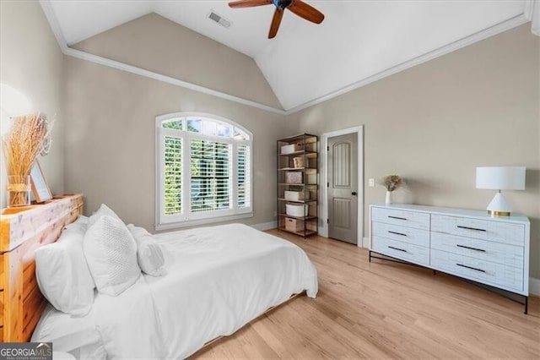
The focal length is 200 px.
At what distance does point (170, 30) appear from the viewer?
3.46 meters

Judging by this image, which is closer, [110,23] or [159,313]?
[159,313]

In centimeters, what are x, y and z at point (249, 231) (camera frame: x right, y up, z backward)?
(-26, -64, -248)

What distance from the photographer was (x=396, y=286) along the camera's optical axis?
2.31 m

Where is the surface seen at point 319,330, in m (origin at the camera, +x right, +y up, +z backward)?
(0.40, -1.22, -1.64)

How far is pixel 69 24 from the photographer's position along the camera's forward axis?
2.41 meters

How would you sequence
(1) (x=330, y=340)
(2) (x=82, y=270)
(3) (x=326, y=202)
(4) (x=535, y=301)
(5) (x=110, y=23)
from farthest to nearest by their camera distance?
1. (3) (x=326, y=202)
2. (5) (x=110, y=23)
3. (4) (x=535, y=301)
4. (1) (x=330, y=340)
5. (2) (x=82, y=270)

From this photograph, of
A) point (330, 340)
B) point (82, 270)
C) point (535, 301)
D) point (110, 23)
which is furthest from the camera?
point (110, 23)

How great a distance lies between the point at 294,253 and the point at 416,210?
5.57 feet

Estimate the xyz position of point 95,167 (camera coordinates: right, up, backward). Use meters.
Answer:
(-2.47, 0.17, -2.86)

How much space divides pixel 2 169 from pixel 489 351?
351 centimetres

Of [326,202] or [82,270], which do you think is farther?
[326,202]

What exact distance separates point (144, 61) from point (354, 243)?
4.75 meters

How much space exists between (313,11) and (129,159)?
322 cm

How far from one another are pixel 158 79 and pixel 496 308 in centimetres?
512

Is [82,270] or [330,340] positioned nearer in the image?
[82,270]

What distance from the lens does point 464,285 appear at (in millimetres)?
2320

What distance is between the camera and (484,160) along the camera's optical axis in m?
2.42

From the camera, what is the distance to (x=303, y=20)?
10.8 feet

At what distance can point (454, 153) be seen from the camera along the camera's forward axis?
2.64m

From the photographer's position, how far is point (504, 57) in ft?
7.54

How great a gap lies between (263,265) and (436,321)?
61.4 inches

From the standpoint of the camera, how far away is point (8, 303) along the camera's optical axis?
2.73 feet
